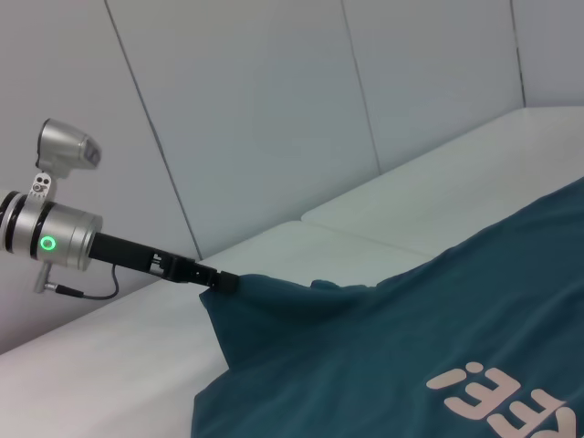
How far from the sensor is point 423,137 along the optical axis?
43.31 inches

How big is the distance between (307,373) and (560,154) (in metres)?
0.586

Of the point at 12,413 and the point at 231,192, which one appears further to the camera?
the point at 231,192

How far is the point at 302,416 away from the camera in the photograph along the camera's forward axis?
0.460 metres

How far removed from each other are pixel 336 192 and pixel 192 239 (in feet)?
0.929

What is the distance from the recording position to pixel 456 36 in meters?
1.083

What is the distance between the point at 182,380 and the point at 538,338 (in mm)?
349

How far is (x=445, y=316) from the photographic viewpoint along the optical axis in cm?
53.5

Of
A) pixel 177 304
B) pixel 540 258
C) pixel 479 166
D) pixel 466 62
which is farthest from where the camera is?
pixel 466 62

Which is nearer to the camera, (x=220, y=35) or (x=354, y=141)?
(x=220, y=35)

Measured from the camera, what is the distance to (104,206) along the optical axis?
2.768 feet

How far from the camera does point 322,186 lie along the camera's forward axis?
39.88 inches

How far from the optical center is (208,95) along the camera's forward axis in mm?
882

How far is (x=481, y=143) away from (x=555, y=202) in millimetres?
365

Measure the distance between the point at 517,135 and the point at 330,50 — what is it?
38.0 centimetres

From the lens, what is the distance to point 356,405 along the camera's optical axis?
0.452 m

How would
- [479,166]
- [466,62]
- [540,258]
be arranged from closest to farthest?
[540,258]
[479,166]
[466,62]

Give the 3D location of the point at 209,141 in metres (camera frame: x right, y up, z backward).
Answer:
(-0.143, 0.129, -0.898)

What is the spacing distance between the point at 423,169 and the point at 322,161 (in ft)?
0.607

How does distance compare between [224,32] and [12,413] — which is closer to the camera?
[12,413]

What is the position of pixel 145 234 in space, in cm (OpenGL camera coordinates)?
(-24.1, -2.1, -87.9)

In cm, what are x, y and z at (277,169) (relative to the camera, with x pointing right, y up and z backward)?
(-3.4, 9.1, -96.3)

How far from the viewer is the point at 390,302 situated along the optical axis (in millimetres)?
595
